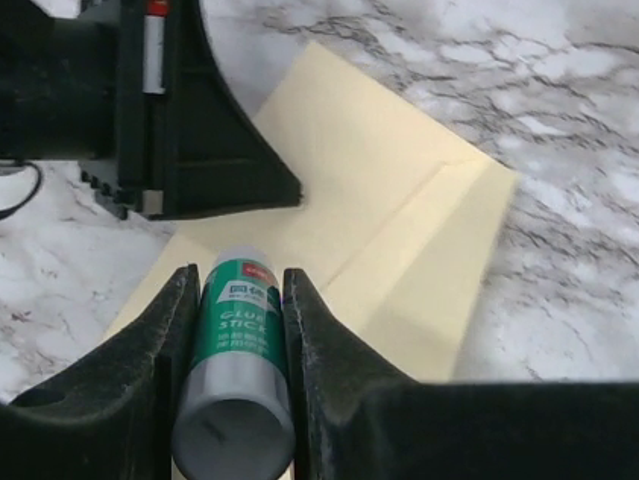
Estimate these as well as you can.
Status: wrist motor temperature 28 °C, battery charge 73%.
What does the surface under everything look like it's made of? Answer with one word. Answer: Marble
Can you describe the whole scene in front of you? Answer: My black gripper fingers are holding a glue stick with a green label at the bottom of the view. Beyond it, a cream envelope or folded paper lies on a white surface with grey veins. Another black gripper-like device comes in from the left, with its tip over the paper.
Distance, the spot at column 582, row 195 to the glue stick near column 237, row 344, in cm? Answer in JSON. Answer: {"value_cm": 21.8}
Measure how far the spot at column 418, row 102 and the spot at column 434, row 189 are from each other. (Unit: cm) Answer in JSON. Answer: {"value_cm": 4.4}
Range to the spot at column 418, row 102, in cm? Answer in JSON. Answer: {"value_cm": 29.5}
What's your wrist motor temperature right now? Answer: My wrist motor is at 28 °C.
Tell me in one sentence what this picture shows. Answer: A green and silver glue stick is held between black gripper fingers above a cream-coloured envelope or folded paper, with another black gripper reaching in from the left.
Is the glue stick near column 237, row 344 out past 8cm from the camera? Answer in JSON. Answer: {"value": true}
